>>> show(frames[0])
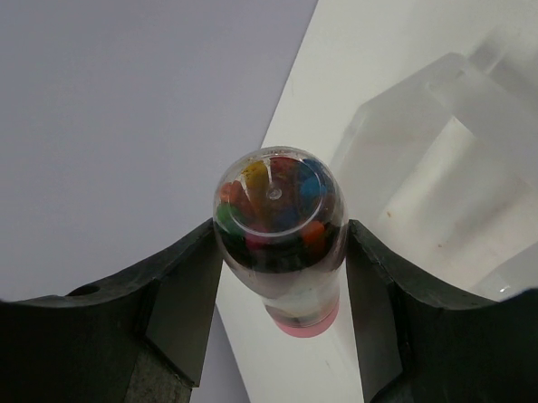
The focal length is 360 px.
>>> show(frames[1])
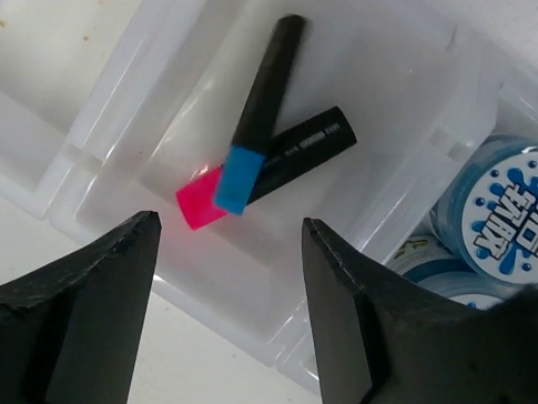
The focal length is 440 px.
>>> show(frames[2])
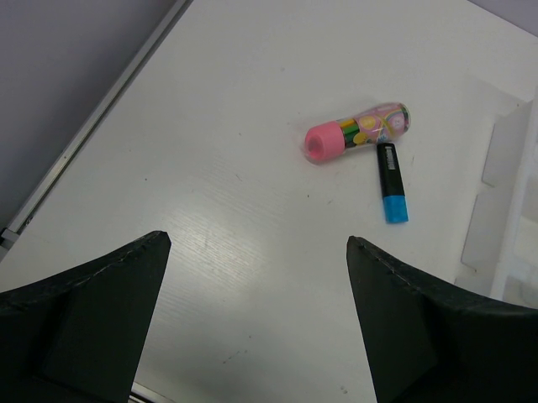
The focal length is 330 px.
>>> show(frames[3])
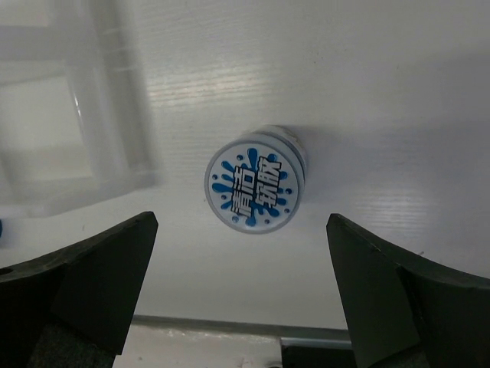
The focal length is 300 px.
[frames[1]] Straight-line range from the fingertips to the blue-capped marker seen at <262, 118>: 0.09 m.
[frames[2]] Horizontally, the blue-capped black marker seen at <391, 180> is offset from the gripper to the right.
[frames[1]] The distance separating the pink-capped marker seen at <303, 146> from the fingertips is 0.10 m.
